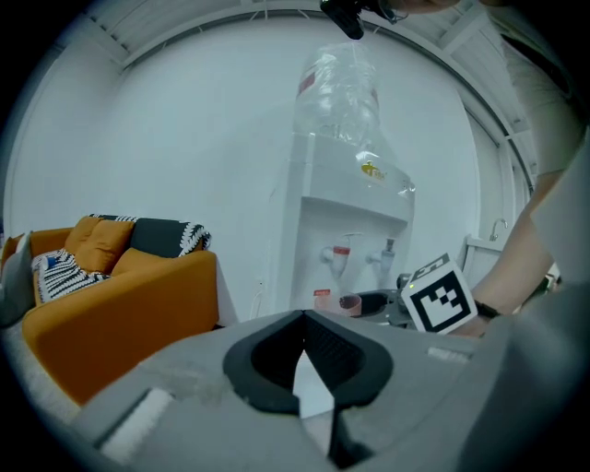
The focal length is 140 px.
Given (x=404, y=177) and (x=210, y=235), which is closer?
(x=404, y=177)

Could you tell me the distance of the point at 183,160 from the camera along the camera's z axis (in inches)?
21.74

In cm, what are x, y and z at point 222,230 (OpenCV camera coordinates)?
(-35.5, -3.5, 59.6)

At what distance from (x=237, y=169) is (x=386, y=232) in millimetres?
638

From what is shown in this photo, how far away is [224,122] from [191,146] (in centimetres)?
21.6

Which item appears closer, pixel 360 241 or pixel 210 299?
pixel 360 241

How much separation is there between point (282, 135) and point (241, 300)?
0.83m

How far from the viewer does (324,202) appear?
0.21 m

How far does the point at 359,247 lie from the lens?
0.27 m

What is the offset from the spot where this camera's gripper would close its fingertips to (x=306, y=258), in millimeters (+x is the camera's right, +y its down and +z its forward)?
(5, -16, 131)

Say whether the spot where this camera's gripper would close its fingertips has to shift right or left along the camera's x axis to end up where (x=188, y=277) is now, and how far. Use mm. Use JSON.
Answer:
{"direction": "left", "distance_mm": 413}

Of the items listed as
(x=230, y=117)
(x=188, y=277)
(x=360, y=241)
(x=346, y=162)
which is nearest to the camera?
(x=346, y=162)

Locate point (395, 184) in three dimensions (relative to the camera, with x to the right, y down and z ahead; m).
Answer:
(0.194, -0.107, 0.239)

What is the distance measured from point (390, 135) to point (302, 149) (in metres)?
0.79

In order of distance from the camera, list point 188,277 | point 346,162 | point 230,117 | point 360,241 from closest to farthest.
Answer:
point 346,162 < point 360,241 < point 188,277 < point 230,117

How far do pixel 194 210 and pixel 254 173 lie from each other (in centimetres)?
34.7

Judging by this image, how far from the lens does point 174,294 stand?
1.123 ft

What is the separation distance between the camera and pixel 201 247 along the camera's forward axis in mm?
574

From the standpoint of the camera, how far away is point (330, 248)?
0.802 ft

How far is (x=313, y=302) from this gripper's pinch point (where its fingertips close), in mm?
160

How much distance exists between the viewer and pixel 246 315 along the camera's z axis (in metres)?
0.64

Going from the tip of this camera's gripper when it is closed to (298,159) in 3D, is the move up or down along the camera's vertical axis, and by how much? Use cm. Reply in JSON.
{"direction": "up", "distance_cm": 16.8}

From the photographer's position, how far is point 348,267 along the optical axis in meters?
0.27

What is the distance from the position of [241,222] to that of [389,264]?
0.58m

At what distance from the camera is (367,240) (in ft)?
0.89

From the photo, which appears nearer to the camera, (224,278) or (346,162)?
(346,162)

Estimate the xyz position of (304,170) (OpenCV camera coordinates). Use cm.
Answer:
(0.8, -9.9, 19.1)
